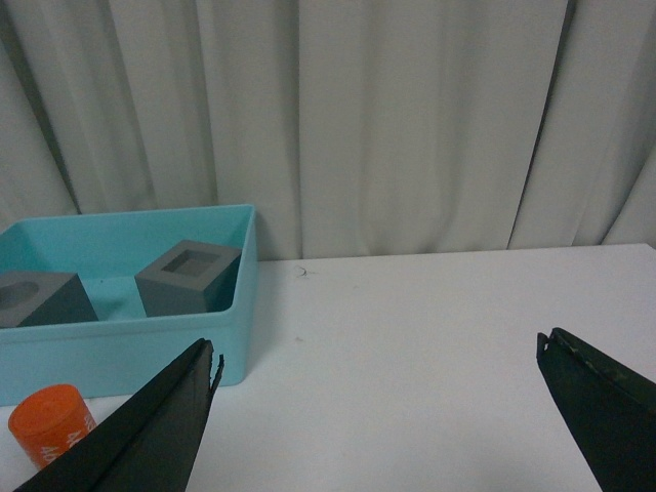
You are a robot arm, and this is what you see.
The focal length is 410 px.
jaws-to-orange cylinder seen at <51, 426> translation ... 8.1 inches to the left, then 7.2 inches down, then 4.3 inches forward
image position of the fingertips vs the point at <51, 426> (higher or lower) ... higher
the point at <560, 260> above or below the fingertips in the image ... above
